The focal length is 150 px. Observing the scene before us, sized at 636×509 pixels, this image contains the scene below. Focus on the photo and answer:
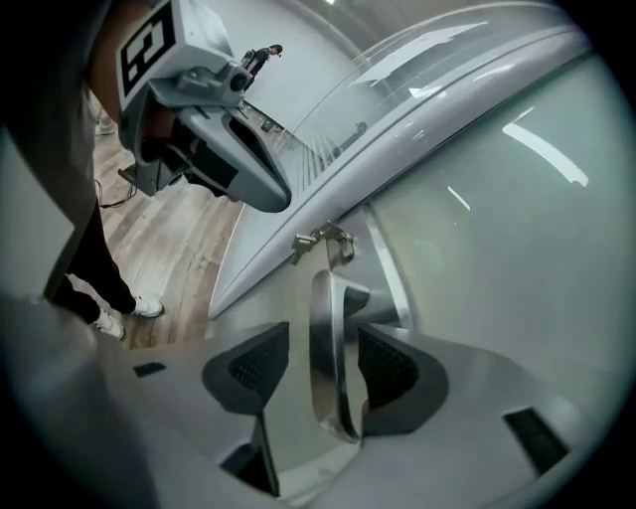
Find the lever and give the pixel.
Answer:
(327, 348)

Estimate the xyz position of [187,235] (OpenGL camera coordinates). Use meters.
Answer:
(-0.936, 0.121, -0.862)

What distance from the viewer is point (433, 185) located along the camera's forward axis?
139mm

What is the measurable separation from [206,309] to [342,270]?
1.036 metres

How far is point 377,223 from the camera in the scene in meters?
0.179

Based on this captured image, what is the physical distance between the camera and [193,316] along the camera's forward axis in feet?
2.358

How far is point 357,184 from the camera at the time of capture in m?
0.185

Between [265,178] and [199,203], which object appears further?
[199,203]

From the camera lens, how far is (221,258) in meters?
0.989

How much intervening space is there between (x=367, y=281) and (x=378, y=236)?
57 mm

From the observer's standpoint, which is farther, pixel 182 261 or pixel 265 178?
pixel 182 261

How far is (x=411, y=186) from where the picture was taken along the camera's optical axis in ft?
0.530

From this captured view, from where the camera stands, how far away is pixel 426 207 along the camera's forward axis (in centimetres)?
14.0

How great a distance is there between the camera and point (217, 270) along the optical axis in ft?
3.081

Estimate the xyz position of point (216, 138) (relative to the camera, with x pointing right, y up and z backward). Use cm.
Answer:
(-6.9, 7.6, -7.4)

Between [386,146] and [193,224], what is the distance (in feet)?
4.194

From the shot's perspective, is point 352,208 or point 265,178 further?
point 352,208

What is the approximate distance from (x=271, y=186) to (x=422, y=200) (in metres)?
0.160
